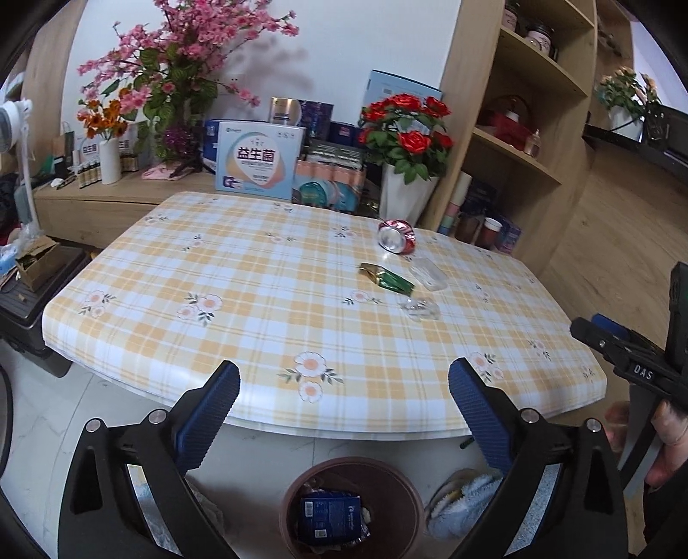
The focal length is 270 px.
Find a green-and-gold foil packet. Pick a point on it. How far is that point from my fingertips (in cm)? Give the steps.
Where the fingertips would meet: pixel (341, 354), depth ≈ 13.1 cm
Green-and-gold foil packet: pixel (381, 276), depth ≈ 48.2 cm
Ahead = object depth - fingertip depth = 48.2 - 13.1 = 35.1 cm
Right of the fingertips ≈ 7.2 cm
Down from the fingertips ≈ -5.2 cm
Distance = sqrt(ahead^2 + right^2 + down^2) = sqrt(35.1^2 + 7.2^2 + (-5.2)^2) = 36.2 cm
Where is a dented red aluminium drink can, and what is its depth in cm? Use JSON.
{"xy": [395, 235], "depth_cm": 56.9}
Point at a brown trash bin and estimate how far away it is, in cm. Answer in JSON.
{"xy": [390, 497], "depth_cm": 43.0}
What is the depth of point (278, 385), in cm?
27.8
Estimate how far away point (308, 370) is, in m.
0.304
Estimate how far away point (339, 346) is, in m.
0.347
